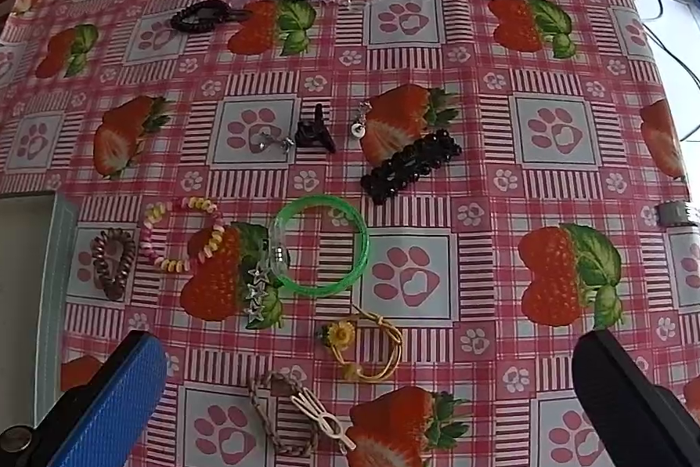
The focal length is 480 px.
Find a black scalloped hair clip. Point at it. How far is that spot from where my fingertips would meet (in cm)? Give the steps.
Where the fingertips would meet: pixel (371, 331), depth ≈ 12.9 cm
Black scalloped hair clip: pixel (434, 150), depth ≈ 37.7 cm
Forward = object depth − fingertip depth = 37.7 − 12.9 = 24.8 cm
Right of the fingertips ≈ 5.1 cm
Down from the fingertips ≈ -7.5 cm
Straight-line distance = √(forward² + right² + down²) = √(24.8² + 5.1² + (-7.5)²) = 26.4 cm
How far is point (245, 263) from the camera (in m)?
0.36
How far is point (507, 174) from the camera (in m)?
0.37
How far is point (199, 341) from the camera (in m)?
0.34
